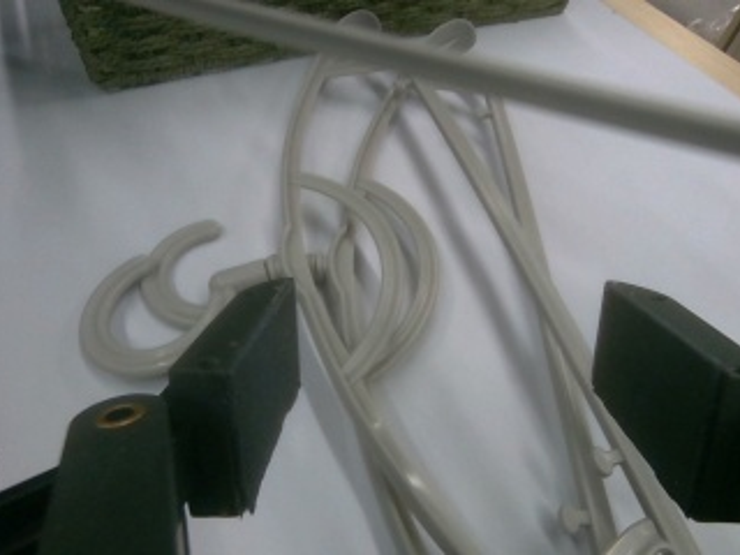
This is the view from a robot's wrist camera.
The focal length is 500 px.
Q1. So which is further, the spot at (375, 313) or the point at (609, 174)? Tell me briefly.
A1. The point at (609, 174) is deeper.

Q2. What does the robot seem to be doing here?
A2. It seems to be reaching toward some pale plastic hangers on a white surface, perhaps to pick one up.

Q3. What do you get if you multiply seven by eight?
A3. Seven times eight is fifty-six.

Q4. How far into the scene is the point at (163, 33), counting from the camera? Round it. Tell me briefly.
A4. Depth: 31 centimetres.

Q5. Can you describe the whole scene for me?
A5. Several pale grey plastic hangers lie overlapping on a white surface, with dark gripper fingers reaching in from both sides. A green, woven-looking object sits behind them, and a blurry pale bar crosses the upper part of the view.

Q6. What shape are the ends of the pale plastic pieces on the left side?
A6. They curve round into open hooks, a bit like the letter C.

